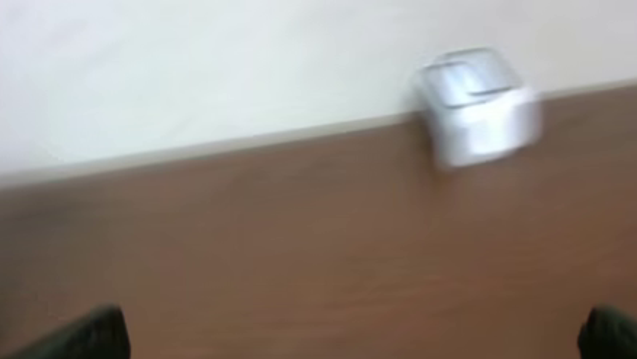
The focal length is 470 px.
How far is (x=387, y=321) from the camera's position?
357 millimetres

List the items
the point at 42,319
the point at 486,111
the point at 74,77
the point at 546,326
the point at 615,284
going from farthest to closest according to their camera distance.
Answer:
the point at 74,77
the point at 486,111
the point at 42,319
the point at 615,284
the point at 546,326

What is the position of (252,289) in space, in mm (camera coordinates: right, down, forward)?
(-55, 94, 409)

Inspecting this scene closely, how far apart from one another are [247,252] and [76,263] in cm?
16.9

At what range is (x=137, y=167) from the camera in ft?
2.043

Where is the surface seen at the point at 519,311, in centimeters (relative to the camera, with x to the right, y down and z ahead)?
(15.2, 10.0, 34.8)

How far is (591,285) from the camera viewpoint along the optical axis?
1.183 ft

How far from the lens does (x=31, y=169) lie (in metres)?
0.604

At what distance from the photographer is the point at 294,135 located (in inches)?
25.21

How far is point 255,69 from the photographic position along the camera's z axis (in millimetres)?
595

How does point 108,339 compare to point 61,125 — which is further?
point 61,125

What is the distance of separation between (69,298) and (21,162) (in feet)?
0.837

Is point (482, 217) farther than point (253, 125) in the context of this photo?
No

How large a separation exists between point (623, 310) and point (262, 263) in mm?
296

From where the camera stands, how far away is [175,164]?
62.9 cm

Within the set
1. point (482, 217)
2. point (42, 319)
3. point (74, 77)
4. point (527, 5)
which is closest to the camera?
point (42, 319)

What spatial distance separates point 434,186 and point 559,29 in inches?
12.76

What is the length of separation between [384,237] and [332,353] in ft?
0.466

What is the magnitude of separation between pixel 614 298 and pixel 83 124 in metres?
0.587

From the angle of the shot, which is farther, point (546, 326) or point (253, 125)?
point (253, 125)

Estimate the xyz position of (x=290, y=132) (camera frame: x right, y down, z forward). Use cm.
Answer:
(-3.7, -6.3, 63.8)

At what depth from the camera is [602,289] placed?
1.168 ft

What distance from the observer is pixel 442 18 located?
0.605 m
